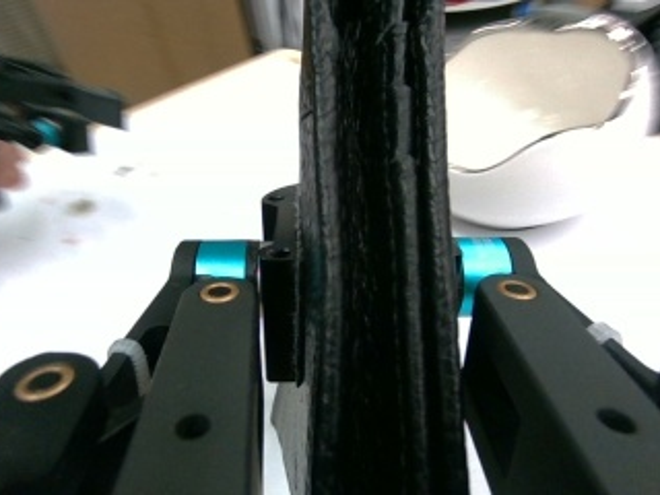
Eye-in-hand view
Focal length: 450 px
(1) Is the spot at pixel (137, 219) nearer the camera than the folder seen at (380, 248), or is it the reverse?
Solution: folder seen at (380, 248)
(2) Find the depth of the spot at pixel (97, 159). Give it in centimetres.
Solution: 48.7
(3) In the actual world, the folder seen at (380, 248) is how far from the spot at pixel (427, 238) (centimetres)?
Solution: 0.7
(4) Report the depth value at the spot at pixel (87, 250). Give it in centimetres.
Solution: 35.6
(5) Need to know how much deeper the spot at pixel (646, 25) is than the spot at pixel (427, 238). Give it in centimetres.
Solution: 129.2
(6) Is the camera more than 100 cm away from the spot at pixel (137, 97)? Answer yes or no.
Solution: Yes
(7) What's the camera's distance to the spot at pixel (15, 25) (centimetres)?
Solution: 137.5
